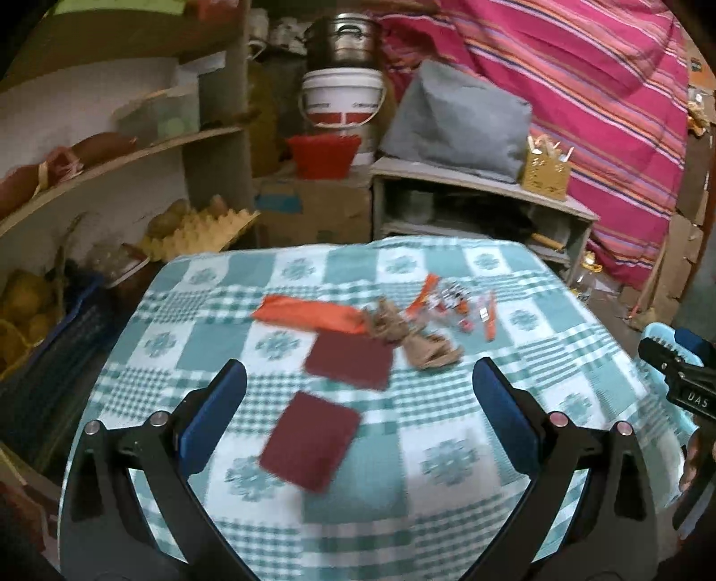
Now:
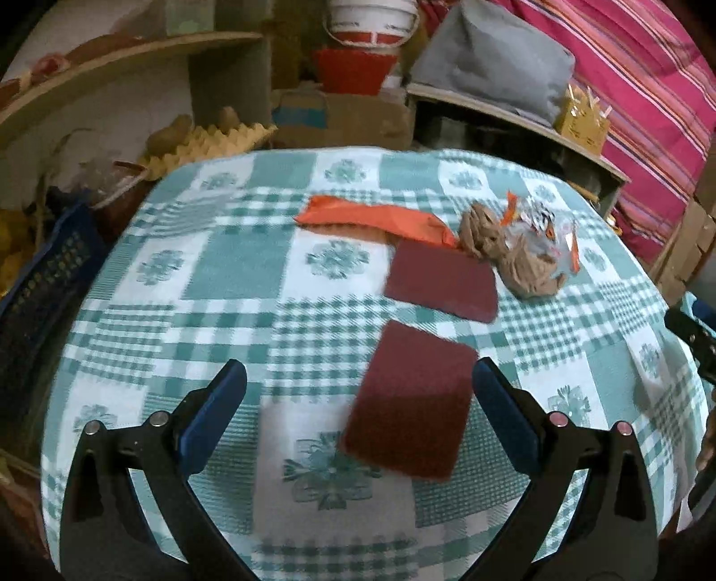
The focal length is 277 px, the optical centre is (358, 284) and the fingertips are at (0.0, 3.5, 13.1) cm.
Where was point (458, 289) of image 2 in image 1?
[358, 366]
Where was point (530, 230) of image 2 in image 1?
[436, 311]
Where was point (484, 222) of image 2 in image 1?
[384, 313]
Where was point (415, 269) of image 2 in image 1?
[328, 353]
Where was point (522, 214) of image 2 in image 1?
[431, 297]
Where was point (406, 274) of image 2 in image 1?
[320, 356]
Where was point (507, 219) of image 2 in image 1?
[418, 302]
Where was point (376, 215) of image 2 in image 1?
[307, 311]
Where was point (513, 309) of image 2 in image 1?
[408, 379]
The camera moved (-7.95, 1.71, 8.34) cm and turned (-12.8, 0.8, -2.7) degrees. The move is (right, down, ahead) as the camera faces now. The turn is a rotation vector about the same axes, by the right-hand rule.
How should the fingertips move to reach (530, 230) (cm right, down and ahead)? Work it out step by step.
In image 1: (436, 311)
Lens distortion: too large to triangulate
Estimated depth ≈ 22.5 cm
Right of the camera ≈ 16.6 cm
Down from the camera ≈ -5.2 cm
From the fingertips = (right, down, depth) − fingertips = (16.6, -5.2, 22.5) − (0.0, 3.5, 13.1) = (16.6, -8.7, 9.4) cm
Would the fingertips close on that exact spot? no
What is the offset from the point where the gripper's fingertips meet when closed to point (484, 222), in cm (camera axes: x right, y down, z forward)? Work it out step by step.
In image 1: (384, 313)
Lens distortion: too large to triangulate
Estimated depth ≈ 20.2 cm
Right of the camera ≈ 10.2 cm
Down from the camera ≈ -5.0 cm
From the fingertips = (right, down, depth) − fingertips = (10.2, -5.0, 20.2) − (0.0, 3.5, 13.1) = (10.2, -8.5, 7.1) cm
Would the fingertips close on that exact spot? no
